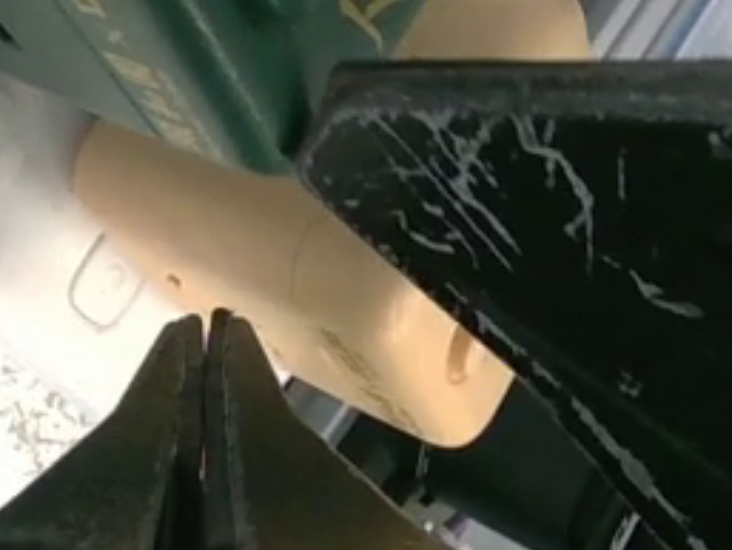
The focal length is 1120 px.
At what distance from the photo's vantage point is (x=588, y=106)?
8.7cm

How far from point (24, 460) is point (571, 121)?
173 millimetres

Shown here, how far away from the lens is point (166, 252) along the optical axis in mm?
160

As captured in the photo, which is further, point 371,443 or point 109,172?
point 371,443

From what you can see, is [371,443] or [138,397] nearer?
[138,397]

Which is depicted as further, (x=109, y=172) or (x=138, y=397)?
(x=109, y=172)

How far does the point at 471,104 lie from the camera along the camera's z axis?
0.091 meters

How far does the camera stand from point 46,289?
0.169 meters

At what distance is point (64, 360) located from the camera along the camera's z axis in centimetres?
17.8

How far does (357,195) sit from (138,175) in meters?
0.064

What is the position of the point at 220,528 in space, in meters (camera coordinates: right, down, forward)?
(-0.011, 0.019, 0.083)

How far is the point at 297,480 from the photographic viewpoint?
9.3 cm

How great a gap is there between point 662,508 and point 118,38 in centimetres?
6.1

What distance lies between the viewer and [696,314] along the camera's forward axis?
93mm

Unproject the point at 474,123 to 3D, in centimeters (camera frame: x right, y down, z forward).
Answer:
(0.8, -1.2, 9.1)

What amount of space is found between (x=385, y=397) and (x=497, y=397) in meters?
0.023

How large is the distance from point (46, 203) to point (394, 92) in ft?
0.276

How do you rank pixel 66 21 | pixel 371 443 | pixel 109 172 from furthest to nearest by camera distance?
pixel 371 443, pixel 109 172, pixel 66 21

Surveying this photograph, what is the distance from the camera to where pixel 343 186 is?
0.102 meters

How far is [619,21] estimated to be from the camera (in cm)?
43.1

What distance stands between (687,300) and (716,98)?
0.69 inches

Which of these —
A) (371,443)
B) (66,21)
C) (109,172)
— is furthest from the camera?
(371,443)

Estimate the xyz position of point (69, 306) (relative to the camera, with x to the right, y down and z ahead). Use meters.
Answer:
(-0.047, 0.005, 0.175)
